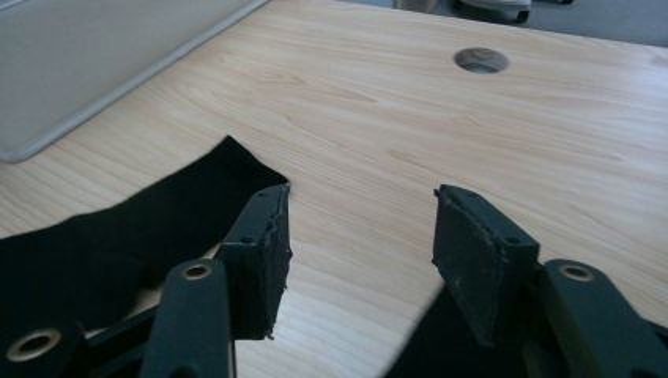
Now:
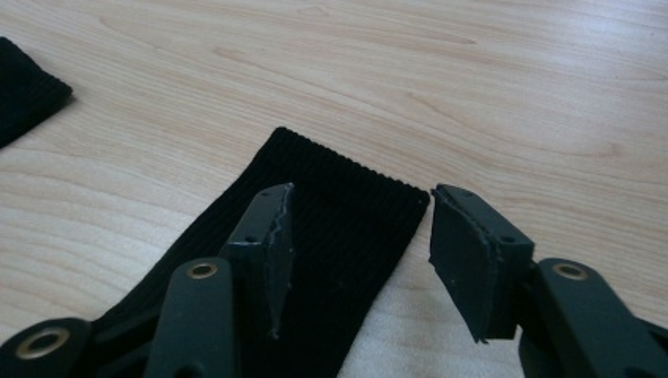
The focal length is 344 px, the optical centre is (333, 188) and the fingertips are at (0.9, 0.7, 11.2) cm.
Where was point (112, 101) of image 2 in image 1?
[317, 193]
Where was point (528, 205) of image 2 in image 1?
out of view
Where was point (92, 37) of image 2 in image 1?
[285, 133]
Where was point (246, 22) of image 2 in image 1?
[410, 128]
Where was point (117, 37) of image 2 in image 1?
[305, 134]
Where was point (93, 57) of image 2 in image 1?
[291, 152]
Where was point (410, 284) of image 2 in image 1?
out of view
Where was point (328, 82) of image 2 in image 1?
[496, 189]
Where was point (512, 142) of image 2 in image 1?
out of view
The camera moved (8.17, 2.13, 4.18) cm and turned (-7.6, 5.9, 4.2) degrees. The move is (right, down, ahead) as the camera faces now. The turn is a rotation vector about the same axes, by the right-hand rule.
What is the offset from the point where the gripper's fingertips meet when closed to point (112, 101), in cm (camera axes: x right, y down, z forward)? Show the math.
Match in image 1: (317, 193)
Lens distortion: small
With the camera's turn undone = (317, 193) rotated by (7.6, -5.9, -4.2) degrees = (280, 149)
Shift in x = 280 - 112 = 168 px
Pixels from centre = 280 - 333 = -53 px
Depth = (focal length * move right - pixels from centre * move ahead) / shift = (344 * 8.17 - (-53) * 4.18) / 168 = (2810.48 - (-221.54)) / 168 = 3032.02 / 168 = 18.0 cm
Right of the camera = (x - centre x) * depth / focal length = (112 - 333) * 18.0 / 344 = -11.6 cm
Down from the camera = (y - centre y) * depth / focal length = (101 - 188) * 18.0 / 344 = -4.6 cm
From the fingertips = (right, down, depth) - fingertips = (-11.6, -4.6, 18.0) - (0.9, 0.7, 11.2) = (-12.5, -5.3, 6.8) cm
Would the fingertips close on that exact spot? no
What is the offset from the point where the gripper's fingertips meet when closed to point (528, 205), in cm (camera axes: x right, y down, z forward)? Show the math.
Match in image 1: out of view, so can't triangulate
Depth by eye: about 13.6 cm
Right of the camera = (x - centre x) * depth / focal length = (528 - 333) * 13.6 / 344 = 7.7 cm
Down from the camera = (y - centre y) * depth / focal length = (205 - 188) * 13.6 / 344 = 0.7 cm
From the fingertips = (right, down, depth) - fingertips = (7.7, 0.7, 13.6) - (0.9, 0.7, 11.2) = (6.8, 0.0, 2.4) cm
Would the fingertips close on that exact spot? no
